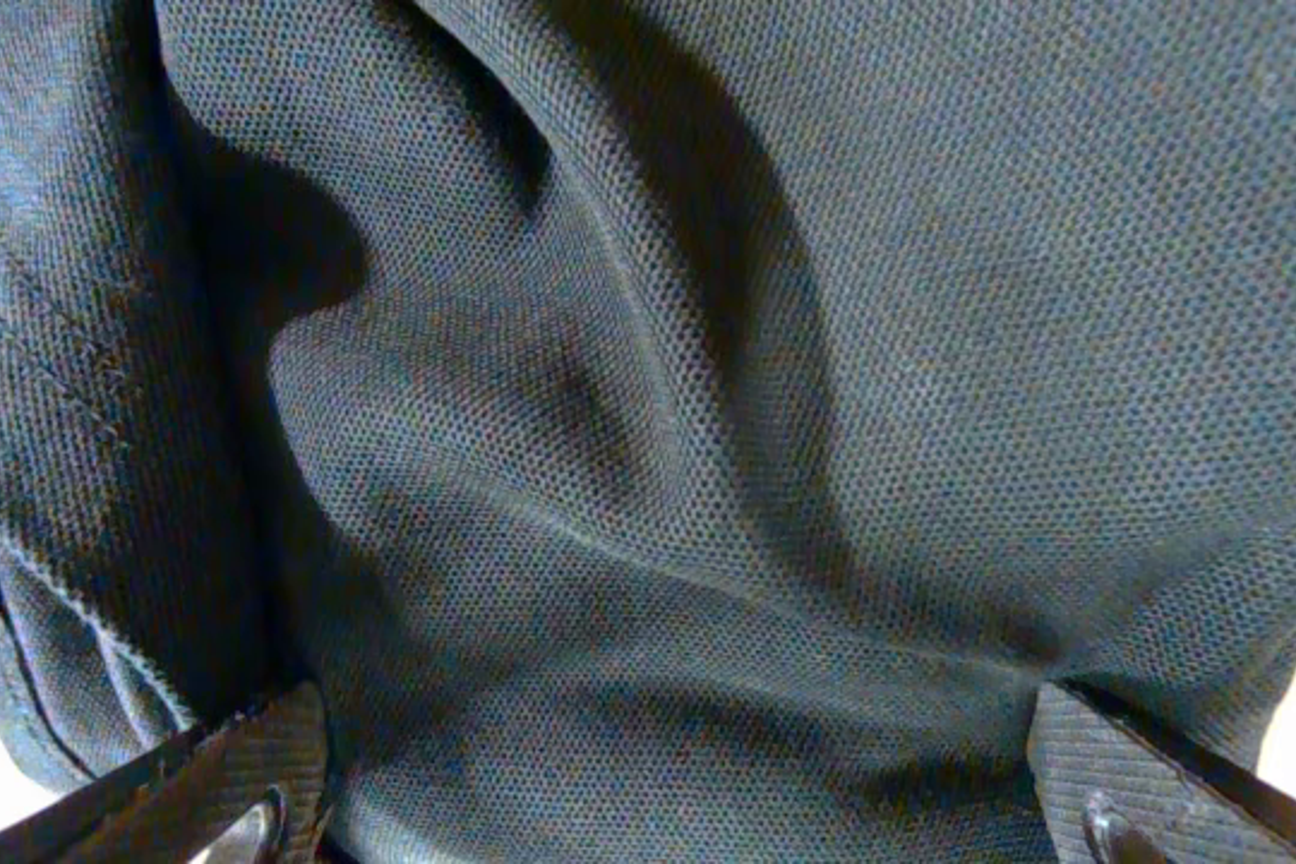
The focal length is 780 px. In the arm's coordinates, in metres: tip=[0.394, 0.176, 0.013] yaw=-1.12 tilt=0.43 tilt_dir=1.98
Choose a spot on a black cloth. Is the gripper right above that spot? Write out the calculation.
Black cloth: pixel (687, 385)
Going straight down, the gripper lands at: (697, 712)
Gap right in the image ≈ -0.002 m
Gap up in the image ≈ 0.042 m
Image right, in the arm's axes = (cos(yaw), sin(yaw)) = (cos(-1.12), sin(-1.12)) = (0.436, -0.900)
Image up, in the arm's axes = (-sin(yaw), cos(yaw)) = (0.900, 0.436)
Move = gap right × image right + gap up × image up = -0.002 × (0.436, -0.900) + 0.042 × (0.900, 0.436) = (0.037, 0.020) m
Goal = tip + move = (0.394, 0.176) + (0.037, 0.020) = (0.431, 0.196) m
Distance to move = √(0.037² + 0.020²) = 0.042 m
Lined up (within 0.02 m)? 0.042 ≥ 0.02, so no
